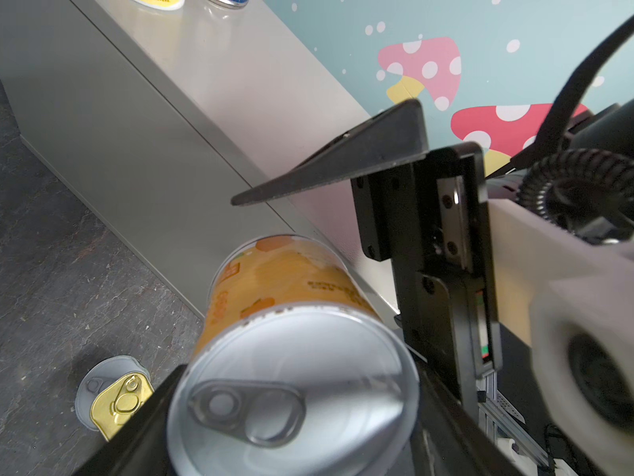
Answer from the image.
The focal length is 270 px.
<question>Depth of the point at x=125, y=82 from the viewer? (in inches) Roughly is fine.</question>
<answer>8in</answer>
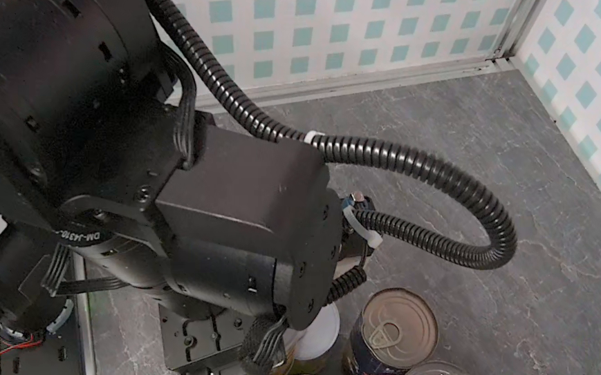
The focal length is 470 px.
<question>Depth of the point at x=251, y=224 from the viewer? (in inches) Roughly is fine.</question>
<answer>6in</answer>
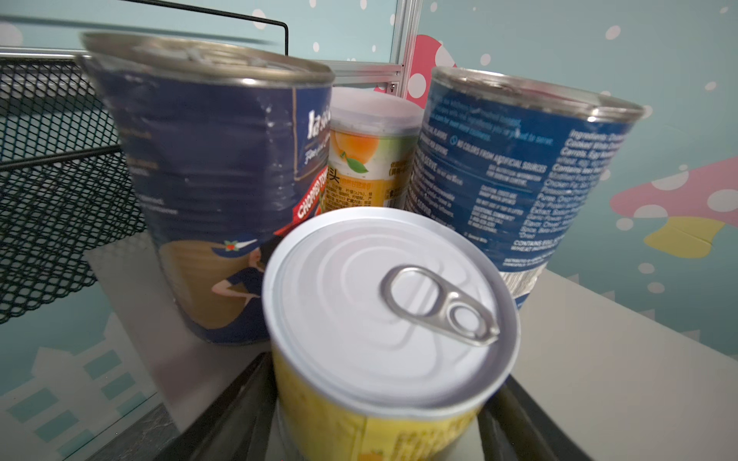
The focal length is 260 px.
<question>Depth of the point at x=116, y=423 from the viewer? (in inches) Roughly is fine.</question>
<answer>15in</answer>
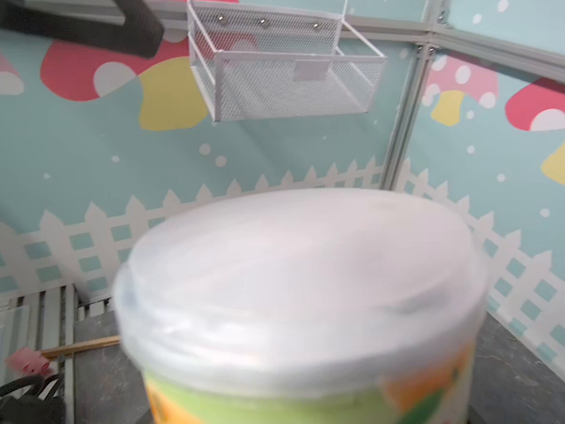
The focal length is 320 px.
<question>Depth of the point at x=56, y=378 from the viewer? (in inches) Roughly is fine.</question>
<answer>19in</answer>
